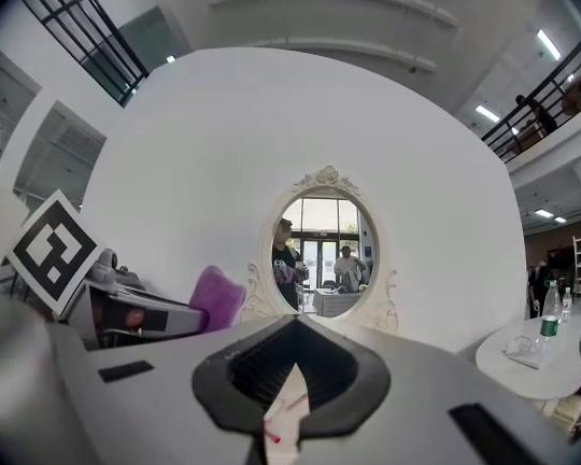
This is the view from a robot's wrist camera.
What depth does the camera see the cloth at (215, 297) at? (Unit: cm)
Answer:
I'd say 16.7 cm.
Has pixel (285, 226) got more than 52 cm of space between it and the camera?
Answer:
Yes.
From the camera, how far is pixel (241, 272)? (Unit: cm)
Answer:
I'd estimate 62.9 cm.
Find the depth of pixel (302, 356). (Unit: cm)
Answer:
It's roughly 9.1 cm from the lens.
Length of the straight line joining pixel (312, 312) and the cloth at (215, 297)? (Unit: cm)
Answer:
That's roughly 53.9 cm.
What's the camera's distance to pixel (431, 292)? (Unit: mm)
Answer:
That's 552 mm.
